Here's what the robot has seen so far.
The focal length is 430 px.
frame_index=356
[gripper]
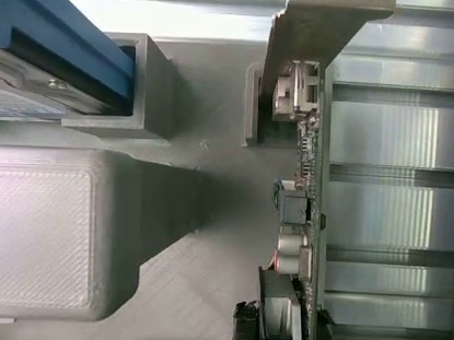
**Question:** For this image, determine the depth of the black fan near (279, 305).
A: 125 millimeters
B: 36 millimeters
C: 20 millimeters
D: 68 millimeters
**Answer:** A

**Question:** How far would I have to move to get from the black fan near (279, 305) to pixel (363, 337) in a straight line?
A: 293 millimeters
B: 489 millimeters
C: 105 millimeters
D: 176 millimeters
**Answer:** C

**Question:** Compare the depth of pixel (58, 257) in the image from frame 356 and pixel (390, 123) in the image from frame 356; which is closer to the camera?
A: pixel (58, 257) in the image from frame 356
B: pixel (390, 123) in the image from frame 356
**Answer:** A

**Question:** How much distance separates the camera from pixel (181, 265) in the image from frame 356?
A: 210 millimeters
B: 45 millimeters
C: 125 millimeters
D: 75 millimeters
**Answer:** A

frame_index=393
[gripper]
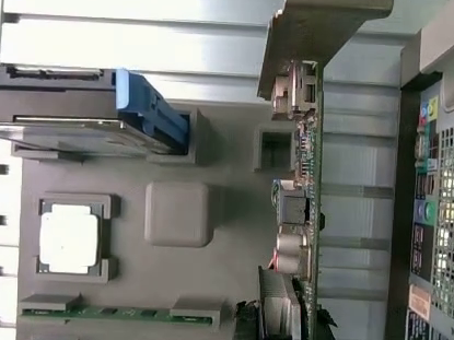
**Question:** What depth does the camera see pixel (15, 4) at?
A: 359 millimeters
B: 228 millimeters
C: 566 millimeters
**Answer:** A

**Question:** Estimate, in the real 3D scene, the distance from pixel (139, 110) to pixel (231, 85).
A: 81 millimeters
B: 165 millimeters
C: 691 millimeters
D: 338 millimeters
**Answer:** B

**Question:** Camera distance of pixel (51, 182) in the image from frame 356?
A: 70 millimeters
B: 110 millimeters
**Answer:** A

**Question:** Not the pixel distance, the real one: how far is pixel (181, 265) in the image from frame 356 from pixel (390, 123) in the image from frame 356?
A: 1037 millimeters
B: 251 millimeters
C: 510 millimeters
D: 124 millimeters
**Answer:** D

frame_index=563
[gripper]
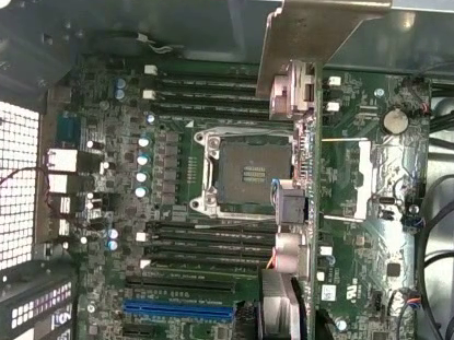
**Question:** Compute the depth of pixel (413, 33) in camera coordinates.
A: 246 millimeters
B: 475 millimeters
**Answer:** A

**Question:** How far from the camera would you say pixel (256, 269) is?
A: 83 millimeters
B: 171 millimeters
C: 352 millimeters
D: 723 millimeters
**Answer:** C

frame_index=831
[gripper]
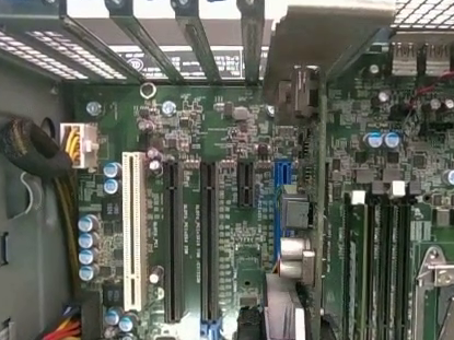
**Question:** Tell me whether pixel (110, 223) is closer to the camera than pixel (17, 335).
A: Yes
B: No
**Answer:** B

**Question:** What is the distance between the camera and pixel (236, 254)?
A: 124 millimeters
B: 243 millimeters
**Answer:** B

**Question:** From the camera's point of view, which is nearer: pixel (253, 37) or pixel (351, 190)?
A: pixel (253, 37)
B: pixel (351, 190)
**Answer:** A

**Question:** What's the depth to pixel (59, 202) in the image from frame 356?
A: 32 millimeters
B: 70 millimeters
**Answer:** B

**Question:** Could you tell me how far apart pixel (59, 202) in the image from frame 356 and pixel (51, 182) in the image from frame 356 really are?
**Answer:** 4 millimeters

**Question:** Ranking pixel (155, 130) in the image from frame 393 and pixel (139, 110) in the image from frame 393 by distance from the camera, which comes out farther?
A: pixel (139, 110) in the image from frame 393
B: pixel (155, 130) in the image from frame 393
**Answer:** B

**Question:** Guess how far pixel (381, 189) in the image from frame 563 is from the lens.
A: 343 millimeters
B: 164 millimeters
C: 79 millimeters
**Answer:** A

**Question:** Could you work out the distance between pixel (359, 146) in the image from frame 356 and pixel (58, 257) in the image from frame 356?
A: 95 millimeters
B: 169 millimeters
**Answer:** B

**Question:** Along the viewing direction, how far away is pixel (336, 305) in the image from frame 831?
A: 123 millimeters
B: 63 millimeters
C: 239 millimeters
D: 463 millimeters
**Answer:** C

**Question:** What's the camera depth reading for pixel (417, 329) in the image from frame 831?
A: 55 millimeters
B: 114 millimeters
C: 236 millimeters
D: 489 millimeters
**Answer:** C

